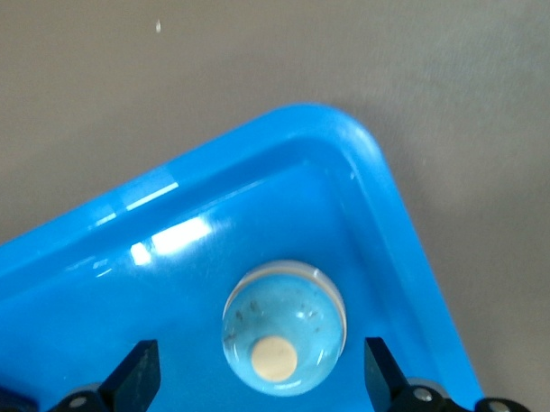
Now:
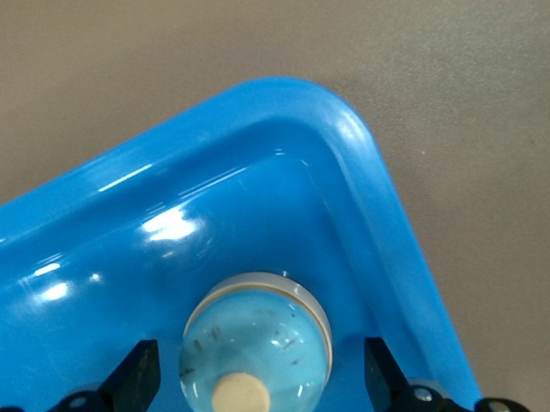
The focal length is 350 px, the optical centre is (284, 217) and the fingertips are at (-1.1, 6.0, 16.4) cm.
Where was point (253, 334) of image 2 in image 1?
[283, 307]
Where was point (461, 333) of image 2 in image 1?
[456, 315]
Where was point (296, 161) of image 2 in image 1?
[317, 170]
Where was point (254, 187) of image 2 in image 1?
[280, 192]
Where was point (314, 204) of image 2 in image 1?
[332, 205]
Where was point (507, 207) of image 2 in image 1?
[494, 209]
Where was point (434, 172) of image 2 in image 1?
[433, 179]
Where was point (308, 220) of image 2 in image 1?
[328, 218]
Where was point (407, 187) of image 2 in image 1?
[410, 191]
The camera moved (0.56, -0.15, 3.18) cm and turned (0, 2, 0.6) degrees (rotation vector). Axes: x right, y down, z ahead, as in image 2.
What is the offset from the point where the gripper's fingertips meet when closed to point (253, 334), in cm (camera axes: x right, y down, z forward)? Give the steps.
Match in image 1: (283, 307)
Lens distortion: small
With the camera's turn undone = (283, 307) rotated by (0, -2, -0.6) degrees = (272, 307)
Shift in y = 307 - 334 = -27 px
Pixels from centre = 307 - 217 = 90 px
Depth = (focal length * move down - pixels from centre * move ahead) / shift = (350 * (-0.15) - 90 * 3.18) / (-27) = (-52.5 - 286.2) / (-27) = -338.7 / (-27) = 12.5 cm
Right of the camera = (x - centre x) * depth / focal length = (253 - 284) * 12.5 / 350 = -1.1 cm
Down from the camera = (y - centre y) * depth / focal length = (334 - 217) * 12.5 / 350 = 4.2 cm
From the fingertips = (right, down, depth) - fingertips = (-1.1, 4.2, 12.5) - (-1.1, 6.0, 16.4) = (0.0, -1.8, -3.9) cm
Between the fingers? no
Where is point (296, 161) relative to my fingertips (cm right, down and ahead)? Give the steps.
Match in image 1: (317, 170)
Lens distortion: small
With the camera's turn undone = (317, 170) rotated by (0, -2, -0.6) degrees = (304, 170)
Shift in y = 170 - 161 = 9 px, too small to triangulate
Estimated depth ~ 14.5 cm
Right of the camera = (x - centre x) * depth / focal length = (296 - 284) * 14.5 / 350 = 0.5 cm
Down from the camera = (y - centre y) * depth / focal length = (161 - 217) * 14.5 / 350 = -2.3 cm
From the fingertips = (right, down, depth) - fingertips = (0.5, -2.3, 14.5) - (-1.1, 6.0, 16.4) = (1.6, -8.3, -1.9) cm
Between the fingers? no
